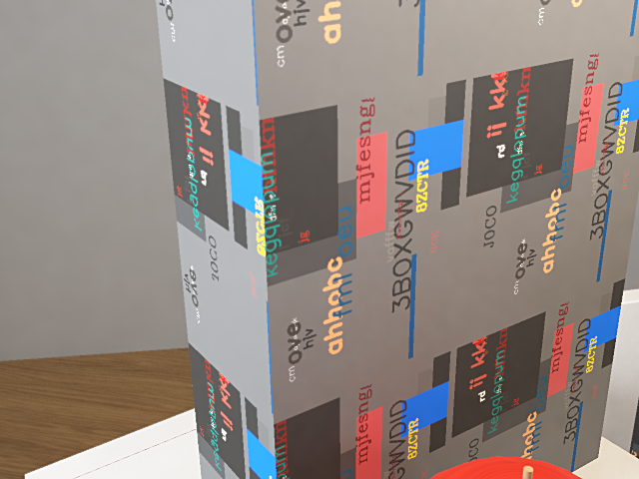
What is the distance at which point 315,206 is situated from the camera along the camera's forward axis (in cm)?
22.0

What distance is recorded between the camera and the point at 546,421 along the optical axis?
12.65 inches

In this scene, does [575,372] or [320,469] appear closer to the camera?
[320,469]

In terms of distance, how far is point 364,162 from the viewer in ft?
0.739

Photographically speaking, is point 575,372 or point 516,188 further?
point 575,372

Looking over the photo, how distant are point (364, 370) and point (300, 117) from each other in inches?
3.38

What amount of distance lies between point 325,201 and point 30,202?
8.999ft

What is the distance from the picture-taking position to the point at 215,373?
267 mm

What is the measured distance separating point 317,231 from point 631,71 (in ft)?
0.428

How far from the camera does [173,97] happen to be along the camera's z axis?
0.241 m

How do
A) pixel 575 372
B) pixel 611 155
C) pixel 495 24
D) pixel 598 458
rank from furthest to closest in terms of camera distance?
pixel 598 458
pixel 575 372
pixel 611 155
pixel 495 24

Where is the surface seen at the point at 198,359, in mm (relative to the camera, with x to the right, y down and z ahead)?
(-41, 40, 277)

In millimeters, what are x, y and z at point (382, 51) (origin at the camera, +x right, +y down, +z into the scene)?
(17, -49, 216)

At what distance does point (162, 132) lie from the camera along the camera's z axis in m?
2.736

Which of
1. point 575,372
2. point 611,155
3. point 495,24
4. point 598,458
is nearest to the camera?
point 495,24

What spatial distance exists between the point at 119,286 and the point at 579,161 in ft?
9.163

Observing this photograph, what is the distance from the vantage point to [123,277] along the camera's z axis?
2935 millimetres

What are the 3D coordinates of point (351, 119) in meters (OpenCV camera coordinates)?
(0.009, -0.032, 0.218)

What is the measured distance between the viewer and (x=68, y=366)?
2.975m

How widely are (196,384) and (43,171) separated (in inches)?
103.36

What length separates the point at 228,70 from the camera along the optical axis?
0.209 meters

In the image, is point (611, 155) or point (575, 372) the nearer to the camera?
point (611, 155)

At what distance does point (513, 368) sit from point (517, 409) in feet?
0.066
